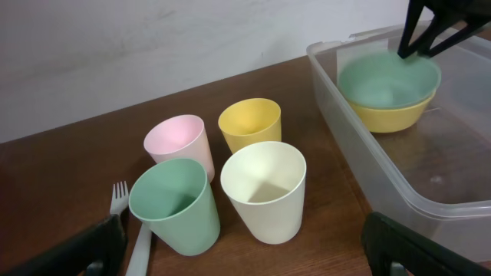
The yellow bowl at x=387, y=116, left of the hand or right of it? Right!
The yellow bowl at x=387, y=116 — depth? I'd say 32.3 centimeters.
